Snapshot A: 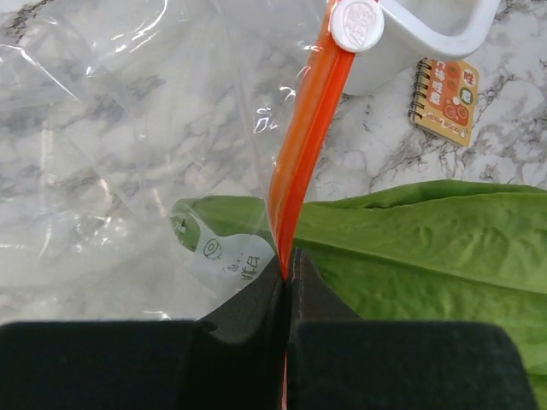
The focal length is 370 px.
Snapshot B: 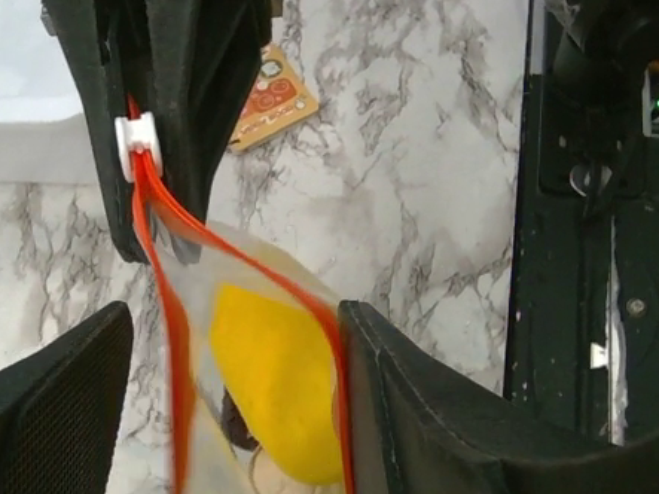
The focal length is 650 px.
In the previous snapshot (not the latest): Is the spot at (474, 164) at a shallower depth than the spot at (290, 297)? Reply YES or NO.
NO.
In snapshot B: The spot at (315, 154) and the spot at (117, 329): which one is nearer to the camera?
The spot at (117, 329) is the nearer one.
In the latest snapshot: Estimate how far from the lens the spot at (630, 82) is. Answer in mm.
The camera is 483 mm from the spot at (630, 82).
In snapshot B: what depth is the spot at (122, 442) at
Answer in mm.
441 mm from the camera.
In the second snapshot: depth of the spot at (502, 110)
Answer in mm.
Estimated at 526 mm.
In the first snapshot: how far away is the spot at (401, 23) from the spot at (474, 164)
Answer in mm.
About 254 mm apart.
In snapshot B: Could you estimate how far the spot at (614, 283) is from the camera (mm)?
I'd say 454 mm.
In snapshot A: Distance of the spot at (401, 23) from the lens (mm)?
I'd estimate 233 mm.
